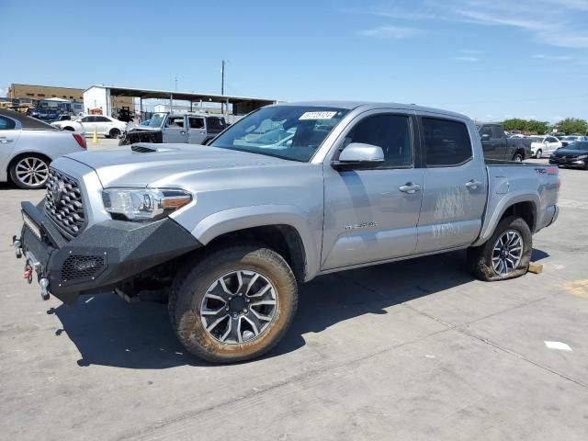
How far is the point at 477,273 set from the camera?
5.40 m

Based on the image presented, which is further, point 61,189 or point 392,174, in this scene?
point 392,174

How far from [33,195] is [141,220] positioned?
7420mm

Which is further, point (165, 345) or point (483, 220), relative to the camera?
point (483, 220)

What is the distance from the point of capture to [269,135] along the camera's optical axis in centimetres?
415

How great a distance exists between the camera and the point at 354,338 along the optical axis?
3.80 metres

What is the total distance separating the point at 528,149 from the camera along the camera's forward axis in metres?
21.9

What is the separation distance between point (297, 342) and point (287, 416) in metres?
0.97

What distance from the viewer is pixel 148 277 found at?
3.18 m

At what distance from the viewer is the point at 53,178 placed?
351 cm

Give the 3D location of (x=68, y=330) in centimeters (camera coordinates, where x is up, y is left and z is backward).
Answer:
(-84, 173, -371)

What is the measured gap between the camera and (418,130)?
14.2 ft

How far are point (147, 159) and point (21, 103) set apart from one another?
64462 millimetres

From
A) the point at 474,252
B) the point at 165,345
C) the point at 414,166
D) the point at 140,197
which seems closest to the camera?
the point at 140,197

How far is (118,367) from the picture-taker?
3217 millimetres

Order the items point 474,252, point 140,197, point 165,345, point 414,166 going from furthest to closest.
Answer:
point 474,252
point 414,166
point 165,345
point 140,197

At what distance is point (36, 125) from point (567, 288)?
938cm

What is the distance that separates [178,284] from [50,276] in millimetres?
735

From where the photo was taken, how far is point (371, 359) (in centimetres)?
346

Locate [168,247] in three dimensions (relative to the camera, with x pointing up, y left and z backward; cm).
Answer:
(-16, 73, -280)

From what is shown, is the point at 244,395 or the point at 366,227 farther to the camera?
the point at 366,227

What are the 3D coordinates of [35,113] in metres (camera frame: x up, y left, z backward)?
(9.88, 23.88, -44.59)

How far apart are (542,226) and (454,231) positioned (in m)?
1.91
